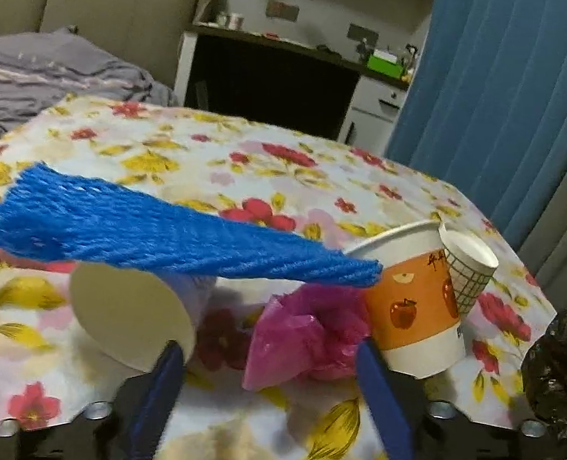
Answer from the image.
Q: In three-dimensional space, how far apart are the surface at (532, 396) and the surface at (367, 5), in m? Reply in plain English.
A: 1.917 m
Q: In three-dimensional space, how far apart are the surface at (39, 388) and the surface at (90, 366), in m? Reply in plain English.
A: 0.031 m
Q: In three-dimensional space, how far apart are the surface at (471, 341) and the surface at (154, 217), in m? Reply in plain English.
A: 0.254 m
Q: Find the depth of the surface at (471, 341). Measure in m. Reply in plain English.
A: The depth is 0.235 m.
Q: The surface at (532, 396) or the surface at (39, 388), farther from camera? Reply in plain English.
A: The surface at (532, 396) is farther.
Q: The surface at (367, 5) is further than the surface at (90, 366) by how much, in m? Reply in plain English.
A: Roughly 1.345 m.
